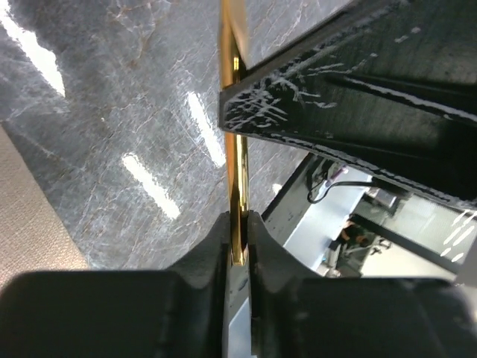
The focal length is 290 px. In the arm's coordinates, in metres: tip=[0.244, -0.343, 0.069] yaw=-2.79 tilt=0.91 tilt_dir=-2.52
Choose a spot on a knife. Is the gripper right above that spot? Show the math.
Knife: pixel (235, 156)
Spot straight below the gripper: (161, 171)
Offset right in the image ~ -0.010 m (as if seen from straight overhead; perspective puts the point's pixel right of the landing spot)
Offset up in the image ~ 0.044 m
Image right, in the arm's axes = (cos(yaw), sin(yaw)) = (cos(-2.79), sin(-2.79)) = (-0.939, -0.344)
Image up, in the arm's axes = (-sin(yaw), cos(yaw)) = (0.344, -0.939)
Move = offset right * image right + offset up * image up = -0.010 * (-0.939, -0.344) + 0.044 * (0.344, -0.939) = (0.025, -0.038) m
Target = tip + move = (0.244, -0.343) + (0.025, -0.038) = (0.269, -0.381) m
Distance to move = sqrt(0.025**2 + (-0.038)**2) = 0.045 m
Lined up (within 0.02 m)? 0.045 >= 0.02, so no
